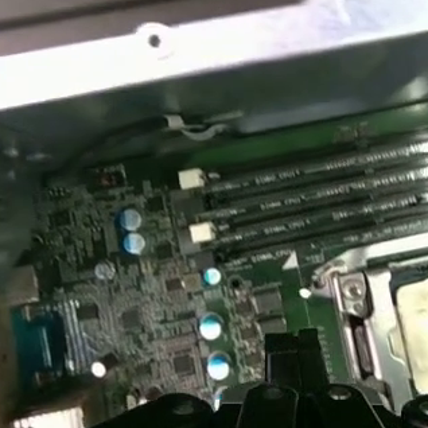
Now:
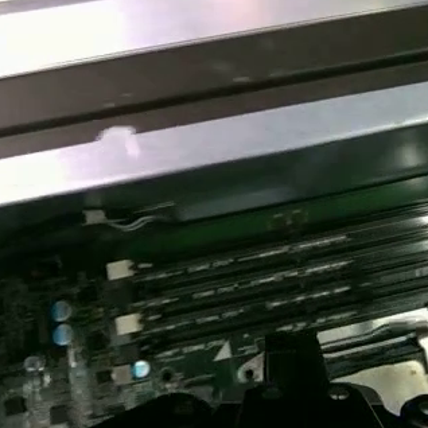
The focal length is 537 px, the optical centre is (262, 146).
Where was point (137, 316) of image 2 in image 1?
[209, 225]
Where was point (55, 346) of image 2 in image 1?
[125, 254]
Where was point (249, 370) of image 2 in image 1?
[315, 280]
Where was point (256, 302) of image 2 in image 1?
[323, 213]
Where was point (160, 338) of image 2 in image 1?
[230, 247]
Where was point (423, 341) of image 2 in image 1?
out of view
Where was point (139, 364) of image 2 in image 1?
[209, 272]
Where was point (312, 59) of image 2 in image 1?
out of view
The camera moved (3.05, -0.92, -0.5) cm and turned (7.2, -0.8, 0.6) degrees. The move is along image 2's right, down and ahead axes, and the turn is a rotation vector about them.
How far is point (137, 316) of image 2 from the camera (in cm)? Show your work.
Same point in image 1: (209, 225)
Lens distortion: small
With the camera's turn undone = (209, 225) rotated by (-7.2, 0.8, -0.6) degrees = (216, 296)
Disparity in x = 216 − 137 = 79 px
Pixels from centre = 216 − 262 = -46 px
Depth = (focal length × move right − pixels from centre × move ahead) / disparity = (537 × 3.05 − (-46) × (-0.5)) / 79 = (1637.85 − 23) / 79 = 1614.85 / 79 = 20.4 cm
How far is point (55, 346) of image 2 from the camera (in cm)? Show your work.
Same point in image 1: (125, 254)
Lens distortion: small
With the camera's turn undone = (125, 254) rotated by (-7.2, 0.8, -0.6) degrees = (130, 327)
Disparity in x = 130 − 55 = 75 px
Pixels from centre = 130 − 262 = -132 px
Depth = (focal length × move right − pixels from centre × move ahead) / disparity = (537 × 3.05 − (-132) × (-0.5)) / 75 = (1637.85 − 66) / 75 = 1571.85 / 75 = 21.0 cm
